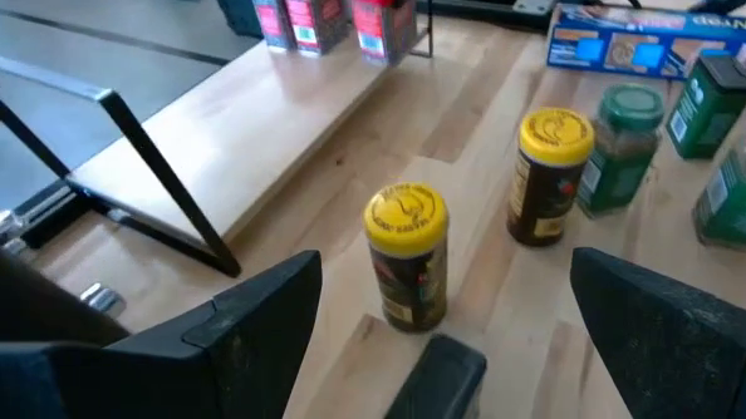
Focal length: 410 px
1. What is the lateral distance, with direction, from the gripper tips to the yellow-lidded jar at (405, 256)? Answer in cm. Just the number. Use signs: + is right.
-1.0
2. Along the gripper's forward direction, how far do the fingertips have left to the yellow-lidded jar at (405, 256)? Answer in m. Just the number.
0.106
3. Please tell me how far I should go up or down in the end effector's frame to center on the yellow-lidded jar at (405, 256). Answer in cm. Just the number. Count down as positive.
5.3
